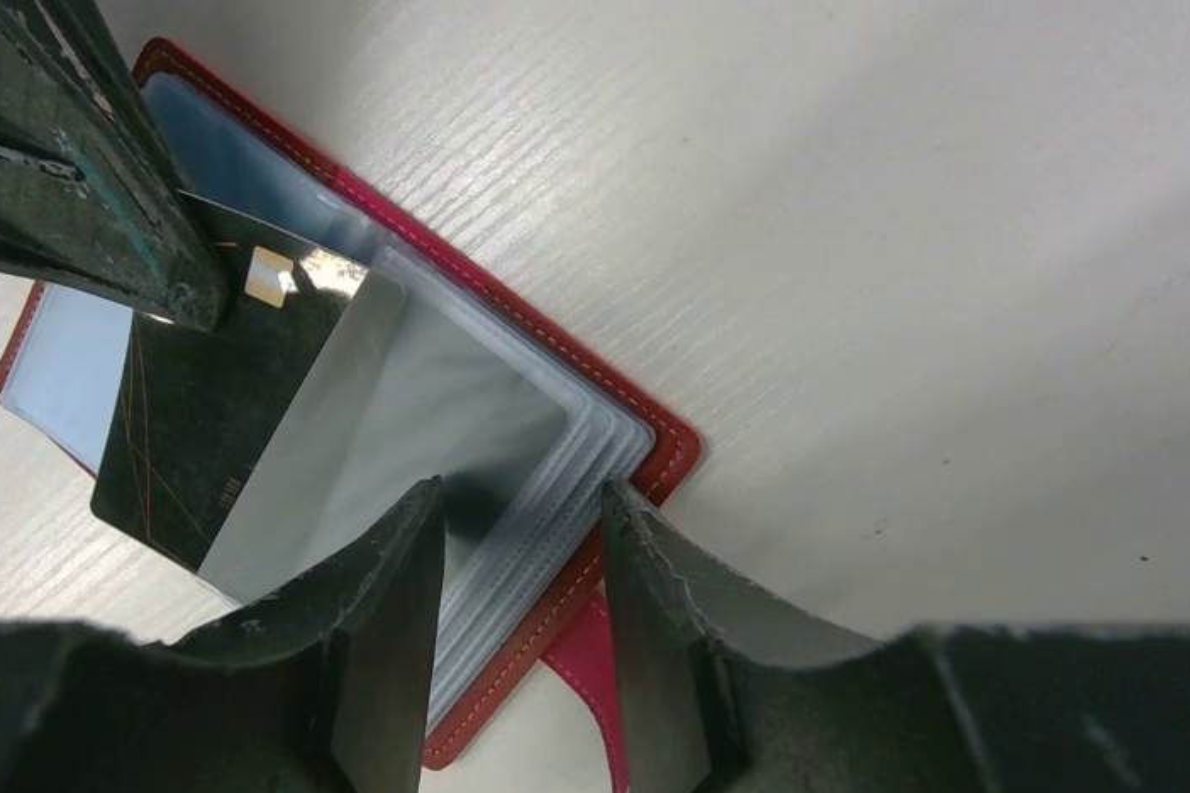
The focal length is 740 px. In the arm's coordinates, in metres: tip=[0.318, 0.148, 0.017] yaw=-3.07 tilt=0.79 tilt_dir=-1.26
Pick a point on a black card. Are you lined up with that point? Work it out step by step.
Black card: pixel (212, 382)
Going straight down, the gripper lands at: (522, 491)
Gap right in the picture ≈ -0.070 m
Gap up in the picture ≈ 0.021 m
Picture right, in the arm's axes = (cos(yaw), sin(yaw)) = (cos(-3.07), sin(-3.07)) = (-0.997, -0.072)
Picture up, in the arm's axes = (-sin(yaw), cos(yaw)) = (0.072, -0.997)
Move = gap right × picture right + gap up × picture up = -0.070 × (-0.997, -0.072) + 0.021 × (0.072, -0.997) = (0.071, -0.016) m
Goal = tip + move = (0.318, 0.148) + (0.071, -0.016) = (0.389, 0.132) m
Distance to move = √(0.071² + (-0.016)²) = 0.073 m
Lined up (within 0.02 m)? 0.073 ≥ 0.02, so no
